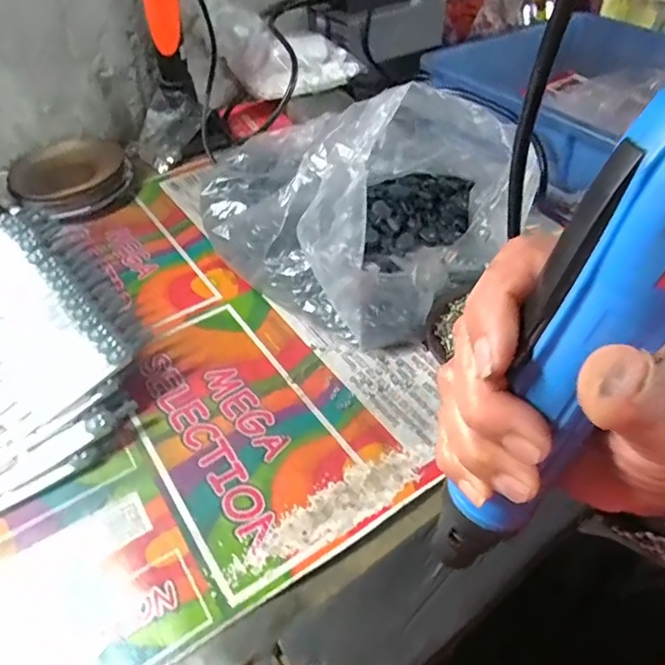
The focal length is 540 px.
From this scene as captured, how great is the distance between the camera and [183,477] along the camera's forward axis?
1.126 ft

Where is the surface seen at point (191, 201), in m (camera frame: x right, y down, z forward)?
(-0.147, -0.137, 0.568)

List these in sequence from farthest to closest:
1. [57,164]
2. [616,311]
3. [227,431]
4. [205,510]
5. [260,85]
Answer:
[260,85]
[57,164]
[227,431]
[205,510]
[616,311]

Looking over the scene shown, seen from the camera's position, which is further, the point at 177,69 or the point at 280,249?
the point at 177,69

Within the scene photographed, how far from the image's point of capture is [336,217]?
0.423 m

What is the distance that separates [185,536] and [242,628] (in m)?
0.064

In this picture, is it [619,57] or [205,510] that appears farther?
[619,57]

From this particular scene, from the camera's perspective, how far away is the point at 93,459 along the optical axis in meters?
0.348

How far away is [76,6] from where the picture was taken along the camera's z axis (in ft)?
1.872

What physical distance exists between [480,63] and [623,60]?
0.293 metres

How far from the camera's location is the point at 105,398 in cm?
36.4

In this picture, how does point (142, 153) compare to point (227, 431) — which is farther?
point (142, 153)

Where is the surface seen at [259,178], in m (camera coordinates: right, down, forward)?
(-0.068, -0.145, 0.511)

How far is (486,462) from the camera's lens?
0.175 m

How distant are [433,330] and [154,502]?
227mm

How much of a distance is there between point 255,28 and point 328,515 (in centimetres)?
54.6

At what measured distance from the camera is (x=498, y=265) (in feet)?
0.551

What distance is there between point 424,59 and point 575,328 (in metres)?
0.607

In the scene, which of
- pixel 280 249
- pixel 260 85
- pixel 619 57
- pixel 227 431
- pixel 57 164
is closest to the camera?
pixel 227 431

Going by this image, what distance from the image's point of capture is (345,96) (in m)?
0.697

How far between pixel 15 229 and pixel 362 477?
0.376 m

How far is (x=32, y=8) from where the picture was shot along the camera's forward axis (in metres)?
0.550

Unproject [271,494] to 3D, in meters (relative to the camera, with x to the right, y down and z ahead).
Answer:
(-0.037, 0.099, 0.331)
